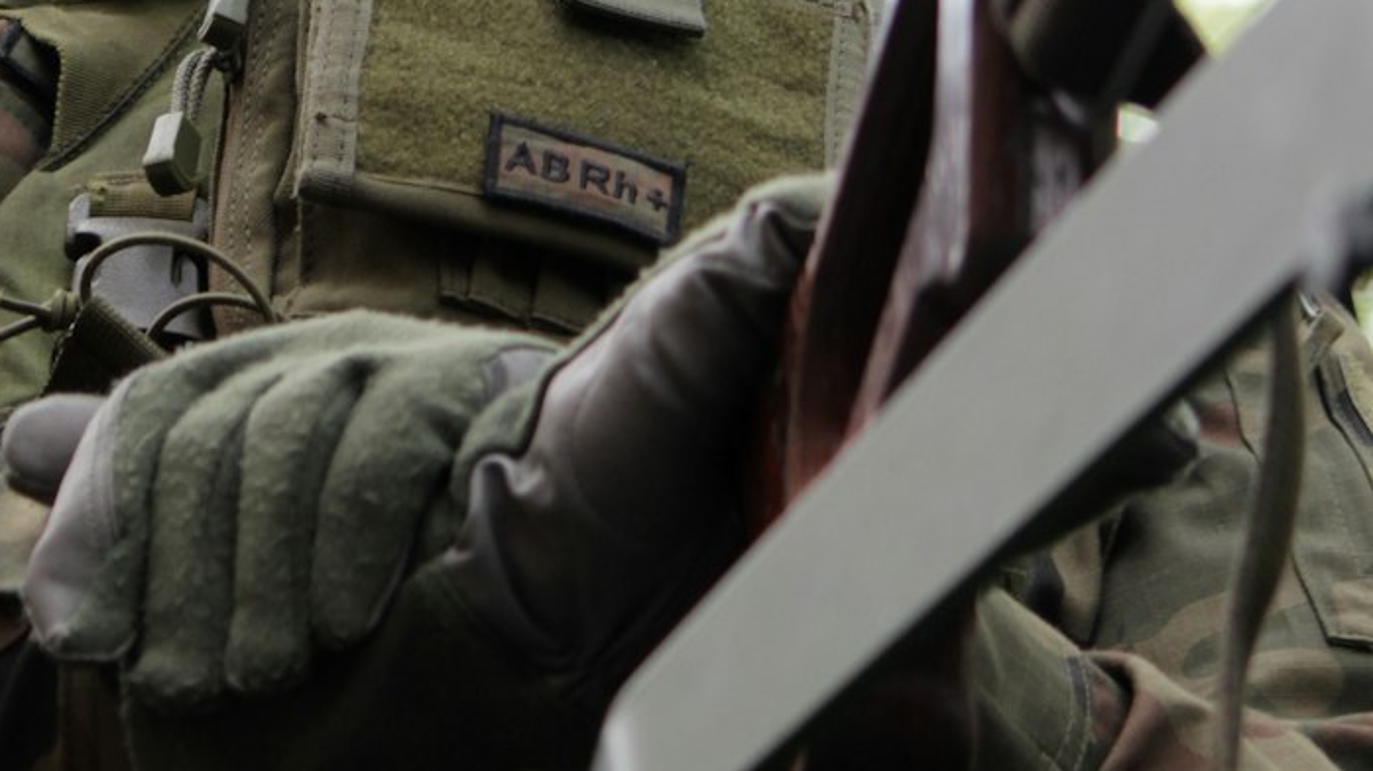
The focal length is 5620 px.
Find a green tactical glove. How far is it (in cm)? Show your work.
Location: (398, 549)
Edges: (126, 691), (811, 237)
Size in the image = sqrt((811 - 126)^2 + (691 - 237)^2) = 822 px
Actual size: about 17.5 cm
Depth = focal length * actual size / size in the image = 5620 * 17.5 / 822 = 119.6 cm
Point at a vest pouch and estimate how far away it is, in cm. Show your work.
Location: (510, 97)
Edges: (227, 138), (864, 44)
Size in the image = sqrt((864 - 227)^2 + (138 - 44)^2) = 644 px
Actual size: about 17.2 cm
Depth = focal length * actual size / size in the image = 5620 * 17.2 / 644 = 150.1 cm
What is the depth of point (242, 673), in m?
1.204
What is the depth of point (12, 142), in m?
1.511
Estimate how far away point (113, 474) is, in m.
1.223
